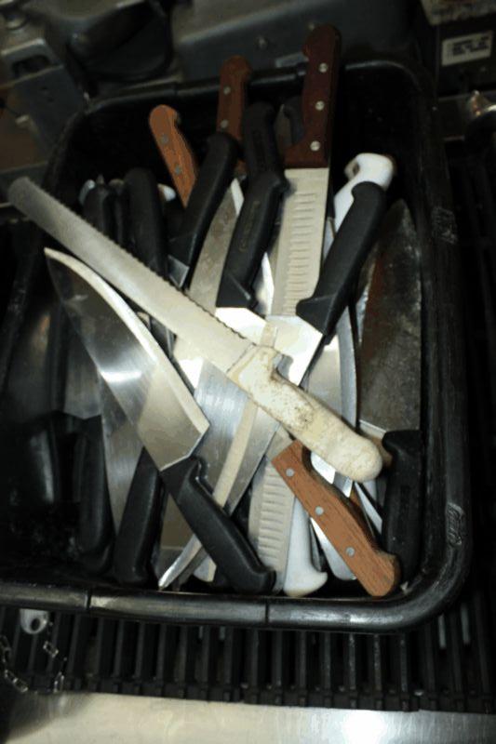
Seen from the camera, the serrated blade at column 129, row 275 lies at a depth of 86.2 centimetres.
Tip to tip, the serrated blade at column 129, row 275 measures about 22.0 centimetres.
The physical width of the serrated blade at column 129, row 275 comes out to 2.7 centimetres.
